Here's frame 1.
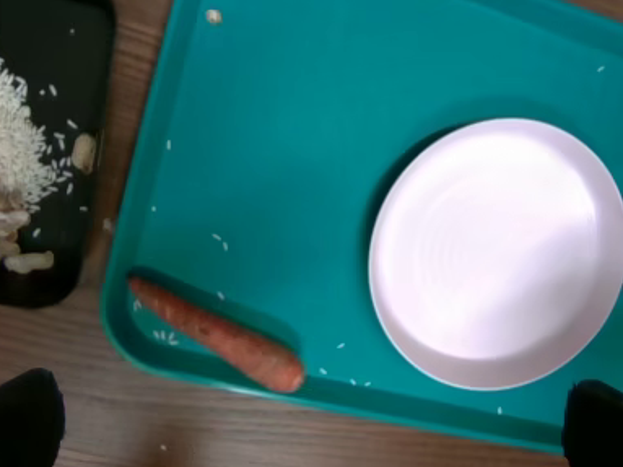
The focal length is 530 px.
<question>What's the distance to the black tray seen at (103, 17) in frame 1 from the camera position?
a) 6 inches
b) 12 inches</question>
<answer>b)</answer>
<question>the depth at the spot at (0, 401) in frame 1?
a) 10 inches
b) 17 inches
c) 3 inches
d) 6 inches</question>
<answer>c)</answer>
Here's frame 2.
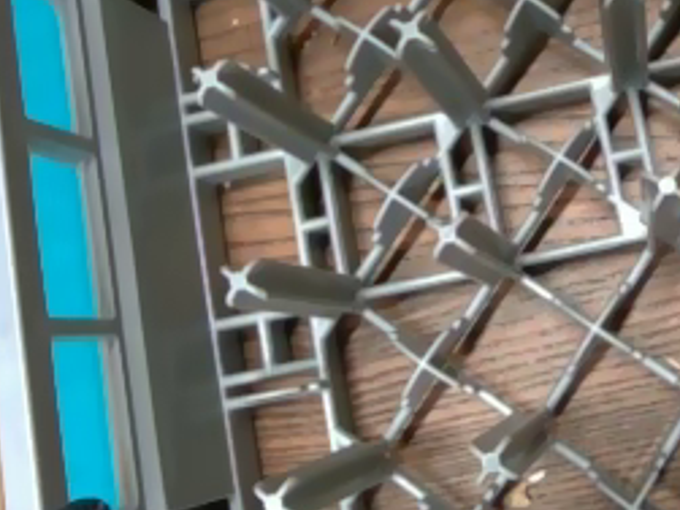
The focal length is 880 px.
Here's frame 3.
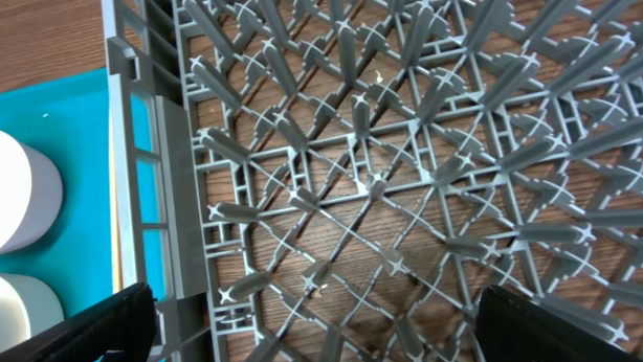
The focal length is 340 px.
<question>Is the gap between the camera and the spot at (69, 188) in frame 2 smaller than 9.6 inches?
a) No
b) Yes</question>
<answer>a)</answer>
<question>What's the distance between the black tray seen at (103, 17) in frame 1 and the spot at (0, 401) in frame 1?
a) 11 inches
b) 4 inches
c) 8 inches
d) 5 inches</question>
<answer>a)</answer>
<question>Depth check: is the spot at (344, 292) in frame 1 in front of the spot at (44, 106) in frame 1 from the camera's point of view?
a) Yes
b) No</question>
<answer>b)</answer>
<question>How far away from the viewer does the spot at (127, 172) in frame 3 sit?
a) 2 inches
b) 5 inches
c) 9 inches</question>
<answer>c)</answer>
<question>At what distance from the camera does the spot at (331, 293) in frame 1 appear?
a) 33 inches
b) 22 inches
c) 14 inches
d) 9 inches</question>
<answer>c)</answer>
